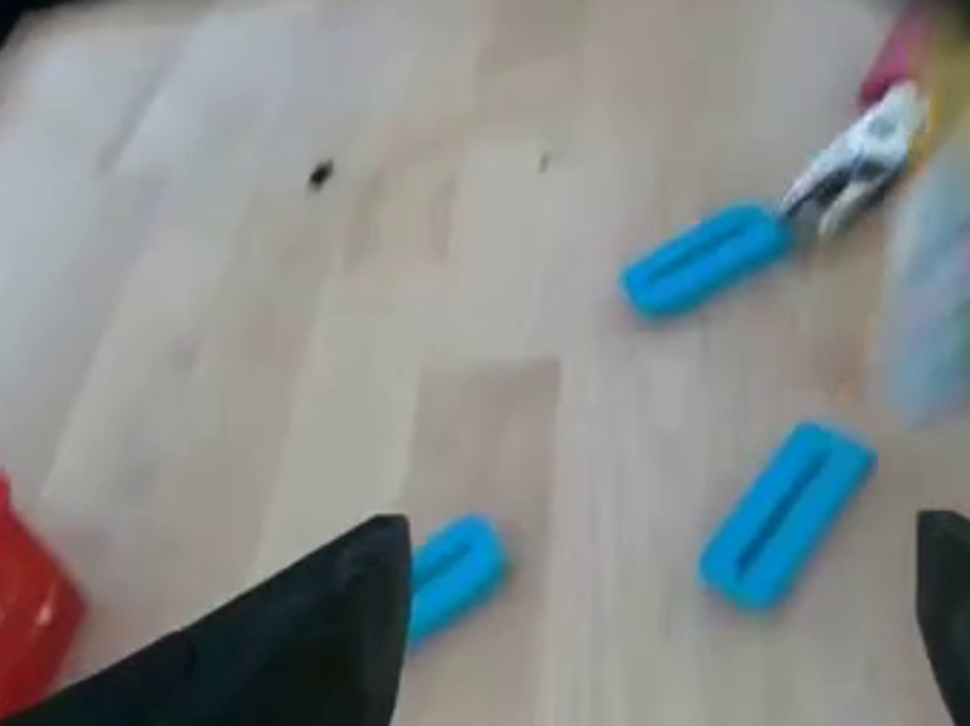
1. In this gripper camera view, is the blue eraser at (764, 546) too wide to fit between fingers that open to 5 cm? (Y/N)
N
2. Right or left: which way would the blue eraser need to move to be horizontally centred in the frame?
left
